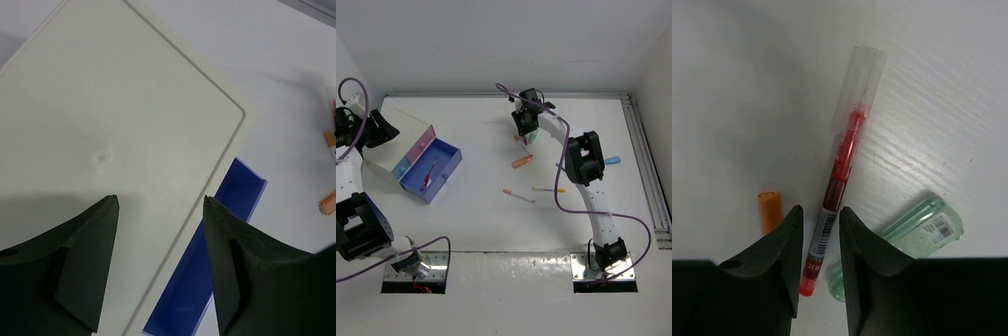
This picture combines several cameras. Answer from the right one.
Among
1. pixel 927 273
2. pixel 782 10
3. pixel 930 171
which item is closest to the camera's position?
pixel 927 273

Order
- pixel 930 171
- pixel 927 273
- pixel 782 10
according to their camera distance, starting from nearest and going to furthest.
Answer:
pixel 927 273 → pixel 782 10 → pixel 930 171

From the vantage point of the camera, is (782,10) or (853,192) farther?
(853,192)

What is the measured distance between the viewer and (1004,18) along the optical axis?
0.137 meters

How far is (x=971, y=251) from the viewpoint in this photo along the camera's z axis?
0.168 metres

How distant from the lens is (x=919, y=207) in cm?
15.7

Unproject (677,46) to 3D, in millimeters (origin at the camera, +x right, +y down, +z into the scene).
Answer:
(-81, -61, 133)

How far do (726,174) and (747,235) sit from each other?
0.038 meters

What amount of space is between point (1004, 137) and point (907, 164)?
0.176 ft

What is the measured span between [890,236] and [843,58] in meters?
0.101

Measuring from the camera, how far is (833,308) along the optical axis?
0.572ft

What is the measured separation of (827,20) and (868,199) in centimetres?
9.5

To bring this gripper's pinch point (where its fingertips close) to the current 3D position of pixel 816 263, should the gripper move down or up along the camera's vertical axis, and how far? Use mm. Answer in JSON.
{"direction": "down", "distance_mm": 32}

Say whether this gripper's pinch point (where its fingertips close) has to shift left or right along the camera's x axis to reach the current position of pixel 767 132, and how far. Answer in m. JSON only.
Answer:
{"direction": "left", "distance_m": 0.028}

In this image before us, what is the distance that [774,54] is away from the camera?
0.136 meters

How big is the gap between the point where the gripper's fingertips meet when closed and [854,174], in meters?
0.028

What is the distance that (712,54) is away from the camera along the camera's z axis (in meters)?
0.134

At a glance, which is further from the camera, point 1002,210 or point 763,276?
point 1002,210

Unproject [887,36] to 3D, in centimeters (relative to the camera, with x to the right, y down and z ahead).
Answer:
(2.3, -6.4, 13.6)

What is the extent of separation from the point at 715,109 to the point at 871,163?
0.287ft

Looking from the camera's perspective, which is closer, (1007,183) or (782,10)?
(782,10)

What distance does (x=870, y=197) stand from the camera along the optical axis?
0.513 feet

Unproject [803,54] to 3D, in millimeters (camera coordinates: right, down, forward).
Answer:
(-18, -56, 137)

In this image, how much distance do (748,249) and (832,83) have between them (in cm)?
9.2

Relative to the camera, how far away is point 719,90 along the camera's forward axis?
0.139 meters

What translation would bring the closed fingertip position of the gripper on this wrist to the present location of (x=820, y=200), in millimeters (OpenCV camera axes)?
(-1, -5, 7)

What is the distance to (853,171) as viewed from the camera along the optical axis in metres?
0.152
